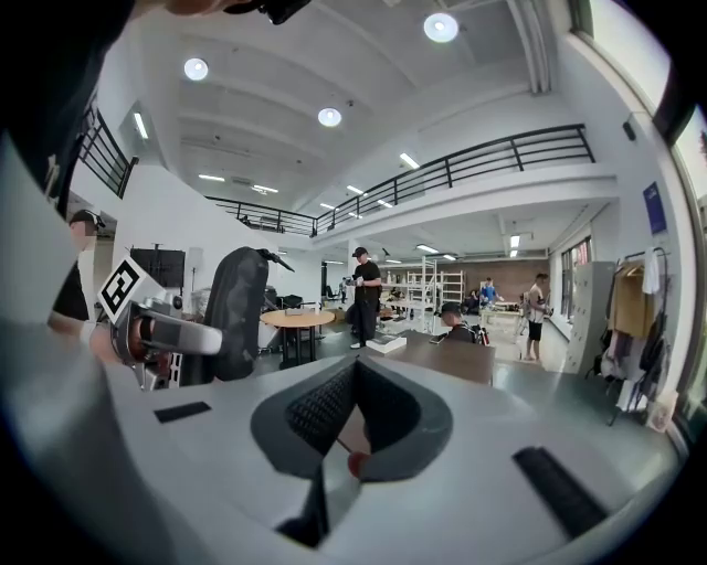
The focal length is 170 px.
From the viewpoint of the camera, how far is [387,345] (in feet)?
3.514

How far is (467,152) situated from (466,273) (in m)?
4.758

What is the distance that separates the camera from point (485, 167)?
2086mm

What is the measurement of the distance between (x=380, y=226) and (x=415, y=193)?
1.070 meters

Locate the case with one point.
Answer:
(234, 313)

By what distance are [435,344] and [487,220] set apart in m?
3.164

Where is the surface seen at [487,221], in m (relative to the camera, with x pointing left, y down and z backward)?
(-2.741, -1.209, -2.864)

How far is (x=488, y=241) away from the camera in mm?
4119

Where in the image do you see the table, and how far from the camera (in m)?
(453, 359), 0.913 m

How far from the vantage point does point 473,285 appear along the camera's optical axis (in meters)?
5.699

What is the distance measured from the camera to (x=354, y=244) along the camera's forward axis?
4.509m

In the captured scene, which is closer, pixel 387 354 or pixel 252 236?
pixel 387 354

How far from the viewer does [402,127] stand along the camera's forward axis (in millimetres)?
3351

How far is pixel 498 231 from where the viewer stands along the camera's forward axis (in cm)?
322.7

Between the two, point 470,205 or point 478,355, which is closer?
point 478,355

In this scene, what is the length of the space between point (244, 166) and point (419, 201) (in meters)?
6.866

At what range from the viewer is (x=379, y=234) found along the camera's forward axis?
155.53 inches

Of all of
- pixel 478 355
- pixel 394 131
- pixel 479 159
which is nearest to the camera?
pixel 478 355

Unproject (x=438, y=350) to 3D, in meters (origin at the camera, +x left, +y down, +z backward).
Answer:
(-0.579, 0.506, -1.066)
